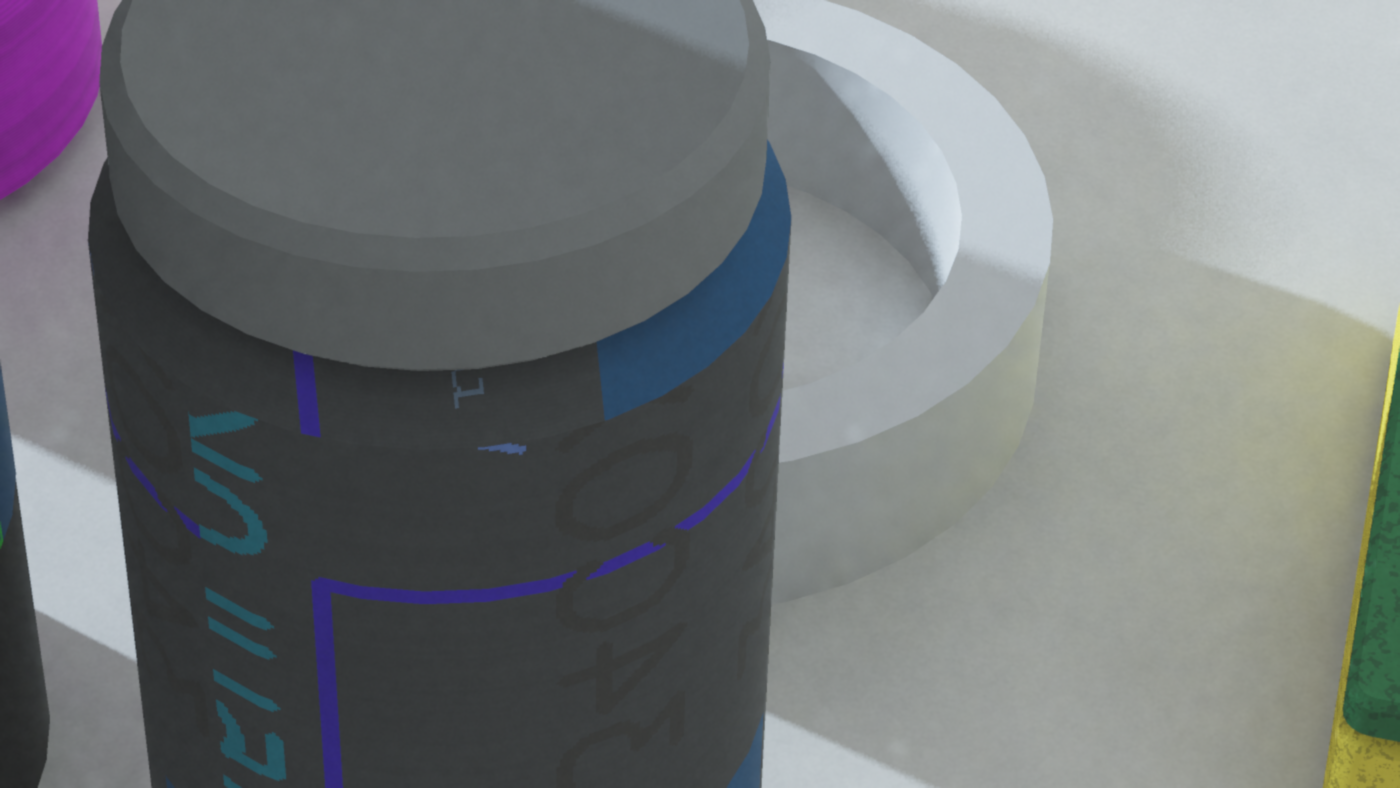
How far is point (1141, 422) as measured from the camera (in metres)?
0.47

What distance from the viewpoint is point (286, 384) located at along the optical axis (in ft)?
1.04

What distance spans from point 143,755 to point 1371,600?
0.468 feet

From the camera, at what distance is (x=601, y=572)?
332 millimetres

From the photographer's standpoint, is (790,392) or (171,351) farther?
(790,392)

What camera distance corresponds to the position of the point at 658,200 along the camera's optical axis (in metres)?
0.31

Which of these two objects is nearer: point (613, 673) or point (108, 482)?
point (613, 673)

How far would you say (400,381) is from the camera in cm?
31.6

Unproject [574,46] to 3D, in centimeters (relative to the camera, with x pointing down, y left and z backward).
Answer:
(-3.1, 1.1, -32.6)

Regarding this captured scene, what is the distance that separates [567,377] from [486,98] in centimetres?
2.5

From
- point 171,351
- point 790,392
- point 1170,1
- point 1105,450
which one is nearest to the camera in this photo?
point 171,351

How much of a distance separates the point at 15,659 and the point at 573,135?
124 millimetres

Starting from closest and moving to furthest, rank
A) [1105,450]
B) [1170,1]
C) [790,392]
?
[790,392]
[1105,450]
[1170,1]

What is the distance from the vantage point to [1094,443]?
0.47m

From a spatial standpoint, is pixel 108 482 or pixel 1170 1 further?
pixel 1170 1

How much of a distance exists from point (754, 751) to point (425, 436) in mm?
75

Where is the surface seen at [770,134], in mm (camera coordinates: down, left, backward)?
(-36, -10, -504)

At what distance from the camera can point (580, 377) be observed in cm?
31.9

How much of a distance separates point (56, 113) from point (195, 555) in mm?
176

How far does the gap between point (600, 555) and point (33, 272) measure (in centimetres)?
18.3

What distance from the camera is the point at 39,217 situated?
1.641 feet

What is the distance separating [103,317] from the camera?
13.11 inches

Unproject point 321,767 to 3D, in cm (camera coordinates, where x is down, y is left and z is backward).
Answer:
(3.5, 3.6, -34.7)
